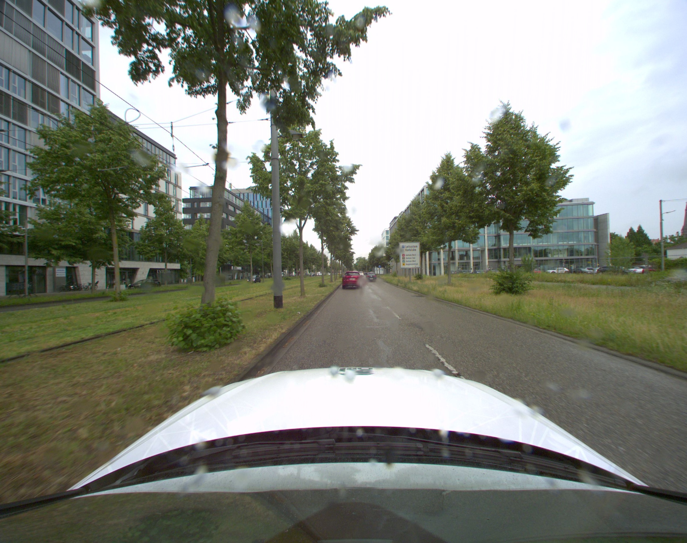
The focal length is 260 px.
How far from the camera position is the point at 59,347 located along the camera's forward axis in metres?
5.25

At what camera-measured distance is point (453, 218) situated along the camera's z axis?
870 inches

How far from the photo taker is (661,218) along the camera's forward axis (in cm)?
2940

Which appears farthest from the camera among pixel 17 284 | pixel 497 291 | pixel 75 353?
pixel 17 284

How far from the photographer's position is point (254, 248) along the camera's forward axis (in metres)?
37.3

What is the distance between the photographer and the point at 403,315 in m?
8.83

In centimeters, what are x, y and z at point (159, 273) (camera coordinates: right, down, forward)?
(-3803, 71, 5177)

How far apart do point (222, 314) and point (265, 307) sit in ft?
17.1

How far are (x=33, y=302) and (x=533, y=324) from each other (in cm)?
3140

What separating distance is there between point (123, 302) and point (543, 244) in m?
83.5

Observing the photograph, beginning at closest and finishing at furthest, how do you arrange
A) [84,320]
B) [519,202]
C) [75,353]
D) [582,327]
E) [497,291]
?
1. [75,353]
2. [582,327]
3. [84,320]
4. [519,202]
5. [497,291]

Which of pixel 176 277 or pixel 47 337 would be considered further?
pixel 176 277

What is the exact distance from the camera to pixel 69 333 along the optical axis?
21.4ft

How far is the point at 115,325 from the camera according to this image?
24.3 feet

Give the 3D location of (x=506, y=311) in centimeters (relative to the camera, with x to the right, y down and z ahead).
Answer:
(515, 135, 839)

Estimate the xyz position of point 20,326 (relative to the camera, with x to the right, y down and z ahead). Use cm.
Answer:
(-991, 169, 777)

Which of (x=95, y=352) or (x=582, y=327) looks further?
(x=582, y=327)

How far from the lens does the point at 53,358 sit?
4.72 metres

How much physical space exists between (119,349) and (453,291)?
49.8ft

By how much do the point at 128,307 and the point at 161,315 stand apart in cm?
518

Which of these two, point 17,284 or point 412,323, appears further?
point 17,284

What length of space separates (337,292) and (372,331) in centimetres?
1308

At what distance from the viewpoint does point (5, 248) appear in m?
19.1
